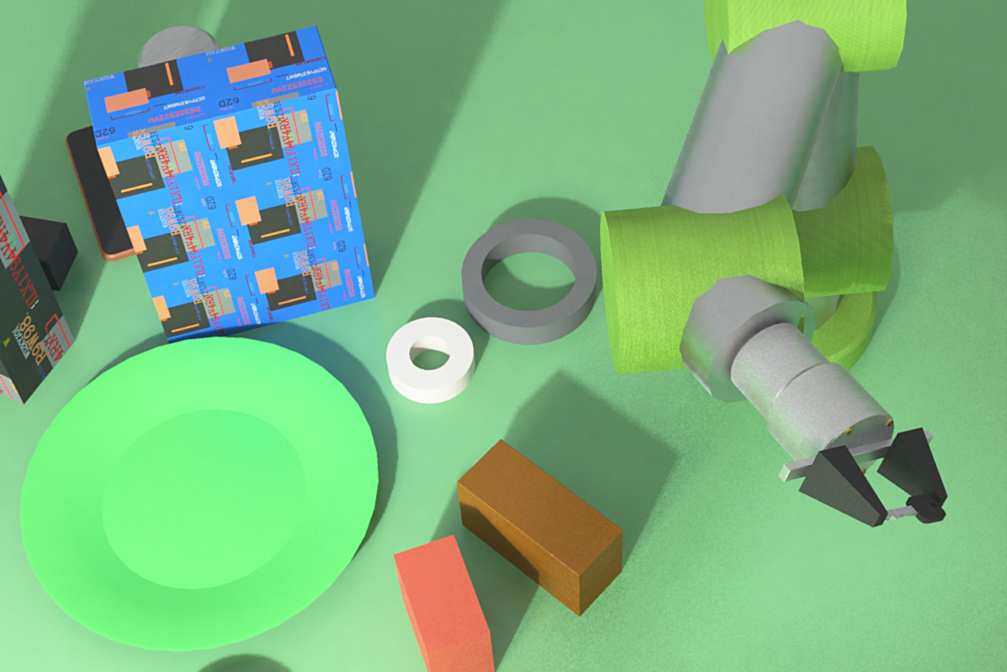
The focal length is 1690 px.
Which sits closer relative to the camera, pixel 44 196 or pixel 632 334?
pixel 632 334

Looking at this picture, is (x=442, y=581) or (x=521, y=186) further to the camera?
(x=521, y=186)

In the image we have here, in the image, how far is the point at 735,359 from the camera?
1034mm

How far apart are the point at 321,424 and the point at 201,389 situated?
10.2cm

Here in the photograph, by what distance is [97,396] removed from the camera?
129.3 centimetres

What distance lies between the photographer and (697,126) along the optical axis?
1.099m

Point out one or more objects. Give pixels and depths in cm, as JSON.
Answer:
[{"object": "block", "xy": [444, 608], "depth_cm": 112.3}, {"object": "key", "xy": [920, 509], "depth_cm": 96.6}]

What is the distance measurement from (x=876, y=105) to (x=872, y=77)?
0.105ft

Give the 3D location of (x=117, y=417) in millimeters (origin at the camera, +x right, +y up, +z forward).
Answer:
(-295, -62, 1290)

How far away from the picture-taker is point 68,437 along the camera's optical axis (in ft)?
4.182

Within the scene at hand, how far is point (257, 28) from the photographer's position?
153.5 cm

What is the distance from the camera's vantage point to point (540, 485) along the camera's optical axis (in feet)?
3.868

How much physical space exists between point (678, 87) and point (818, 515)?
16.95 inches

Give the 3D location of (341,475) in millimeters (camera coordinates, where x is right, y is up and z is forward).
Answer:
(-120, -104, 1250)

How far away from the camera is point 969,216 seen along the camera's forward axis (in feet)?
4.521

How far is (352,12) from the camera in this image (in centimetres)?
154.1

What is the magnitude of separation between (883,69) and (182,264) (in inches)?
20.68

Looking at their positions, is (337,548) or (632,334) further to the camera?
(337,548)
